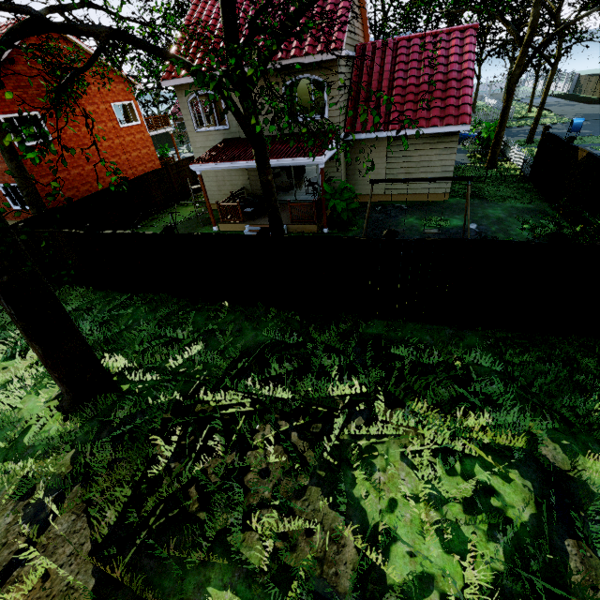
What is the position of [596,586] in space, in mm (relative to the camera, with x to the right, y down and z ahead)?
(3657, 3530, 3697)

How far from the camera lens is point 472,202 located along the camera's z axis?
45.9 feet

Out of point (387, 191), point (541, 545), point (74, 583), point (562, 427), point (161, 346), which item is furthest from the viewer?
point (387, 191)

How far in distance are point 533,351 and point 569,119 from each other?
35437 mm

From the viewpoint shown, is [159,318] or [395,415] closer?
[395,415]

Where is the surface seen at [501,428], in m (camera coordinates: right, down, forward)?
(3.55, 2.28, 5.30)

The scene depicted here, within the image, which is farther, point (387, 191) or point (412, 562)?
point (387, 191)

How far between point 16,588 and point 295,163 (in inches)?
500

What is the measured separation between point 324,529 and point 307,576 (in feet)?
1.91

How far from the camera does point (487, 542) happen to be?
13.6ft

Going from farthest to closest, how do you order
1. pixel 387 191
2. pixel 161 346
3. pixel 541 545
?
pixel 387 191
pixel 161 346
pixel 541 545

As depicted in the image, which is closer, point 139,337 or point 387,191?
point 139,337

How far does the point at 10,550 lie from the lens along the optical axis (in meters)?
4.72

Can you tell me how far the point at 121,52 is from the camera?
44.3 feet

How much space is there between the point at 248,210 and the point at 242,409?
407 inches

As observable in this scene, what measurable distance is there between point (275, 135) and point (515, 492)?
15.2 metres

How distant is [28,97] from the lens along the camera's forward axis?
15.7m

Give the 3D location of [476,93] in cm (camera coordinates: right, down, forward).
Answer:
(2043, -2390, 3469)

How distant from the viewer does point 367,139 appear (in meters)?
14.2

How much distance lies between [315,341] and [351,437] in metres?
2.69

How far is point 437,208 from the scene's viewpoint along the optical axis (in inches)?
551

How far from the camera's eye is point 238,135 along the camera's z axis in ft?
48.9

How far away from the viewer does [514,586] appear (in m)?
3.76
